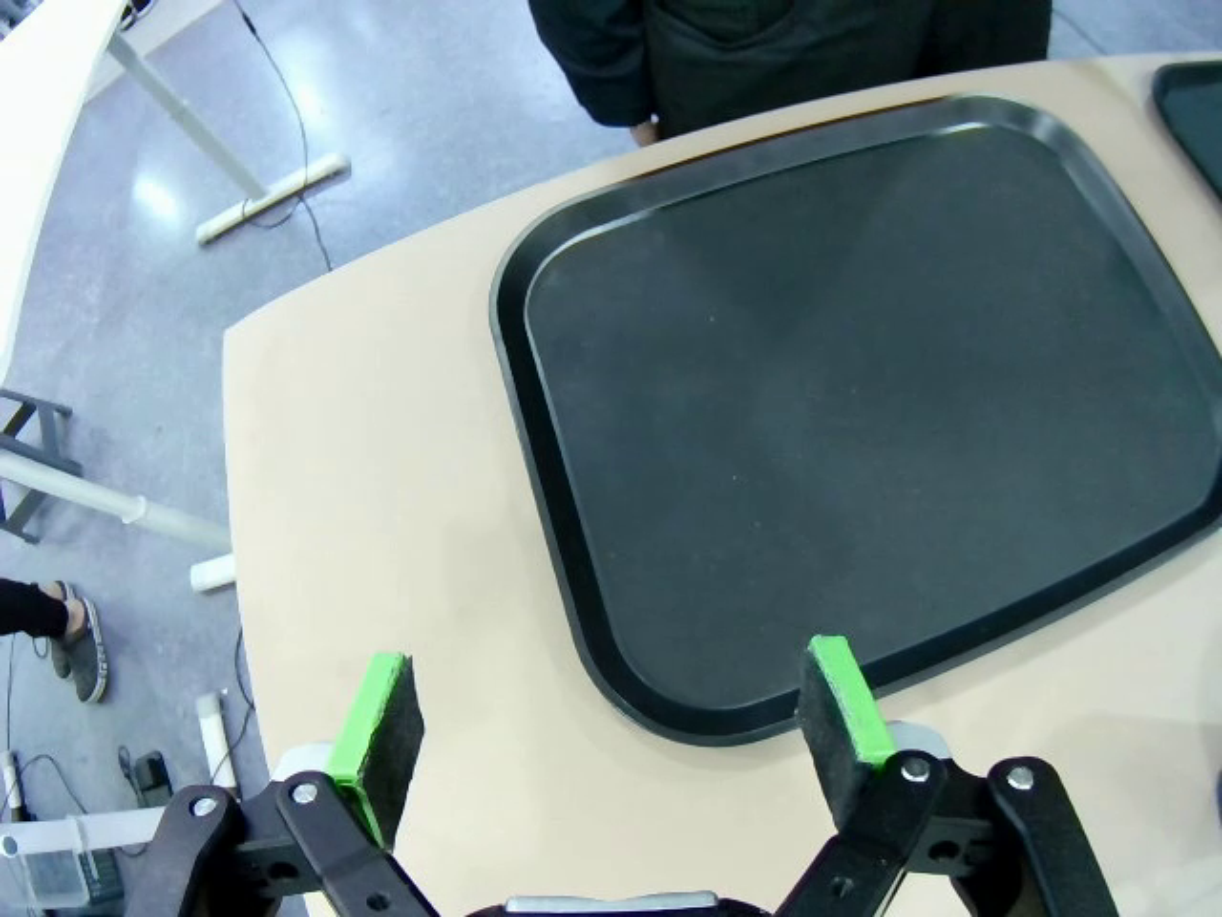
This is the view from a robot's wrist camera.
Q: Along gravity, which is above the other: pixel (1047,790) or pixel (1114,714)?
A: pixel (1047,790)
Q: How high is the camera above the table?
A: 0.285 m
